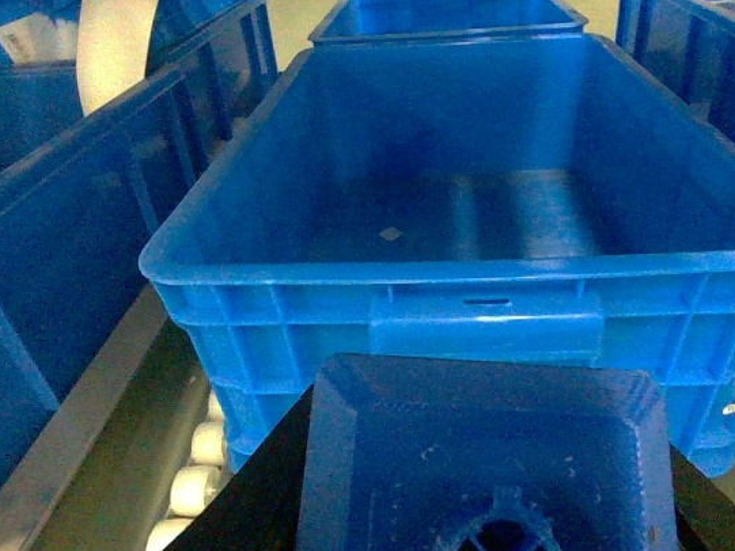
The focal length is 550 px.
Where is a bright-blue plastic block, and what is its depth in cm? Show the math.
Location: (449, 466)
Endpoints: (306, 464), (669, 464)
Size in pixels = 669 - 306 = 363 px
Physical size ≈ 4.3 cm
Distance = focal length · physical size / size in pixels = 550 · 4.3 / 363 = 6.5 cm
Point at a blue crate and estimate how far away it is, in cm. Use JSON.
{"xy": [491, 7], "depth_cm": 93.6}
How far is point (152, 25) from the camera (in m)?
0.528
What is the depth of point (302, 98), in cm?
53.0
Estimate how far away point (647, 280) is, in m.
0.237
